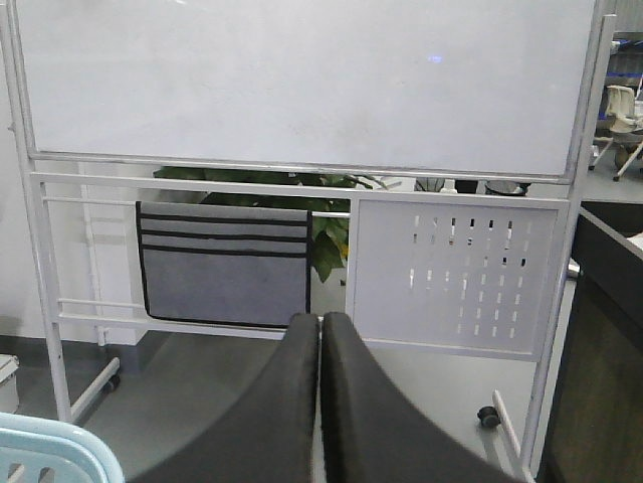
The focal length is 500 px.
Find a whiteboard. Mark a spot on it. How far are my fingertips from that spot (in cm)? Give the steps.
Where the fingertips would meet: at (318, 350), depth ≈ 12.0 cm
Whiteboard: at (398, 86), depth ≈ 98.4 cm
Forward = object depth - fingertip depth = 98.4 - 12.0 = 86.4 cm
Right of the fingertips ≈ 15.9 cm
Down from the fingertips ≈ -30.9 cm
Distance = √(forward² + right² + down²) = √(86.4² + 15.9² + (-30.9)²) = 93.1 cm
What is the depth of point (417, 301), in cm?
112.4
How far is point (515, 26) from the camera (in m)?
0.933
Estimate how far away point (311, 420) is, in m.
0.075
